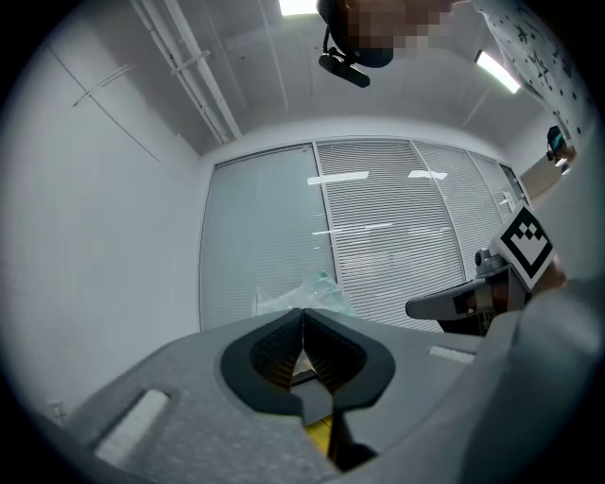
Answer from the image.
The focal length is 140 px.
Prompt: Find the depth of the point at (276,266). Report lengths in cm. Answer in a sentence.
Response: The depth of the point at (276,266) is 99.6 cm.

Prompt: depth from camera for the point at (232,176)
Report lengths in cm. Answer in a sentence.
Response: Measured from the camera, the point at (232,176) is 129.9 cm away.

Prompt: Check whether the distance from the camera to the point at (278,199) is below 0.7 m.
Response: no

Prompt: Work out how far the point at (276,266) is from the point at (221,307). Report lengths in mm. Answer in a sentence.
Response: Between the point at (276,266) and the point at (221,307), the distance is 547 mm.

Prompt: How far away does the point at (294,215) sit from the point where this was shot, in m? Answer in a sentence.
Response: From where the picture was taken, the point at (294,215) is about 1.097 m away.

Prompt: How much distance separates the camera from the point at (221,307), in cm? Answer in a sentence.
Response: The camera sees the point at (221,307) at a depth of 94.2 cm.

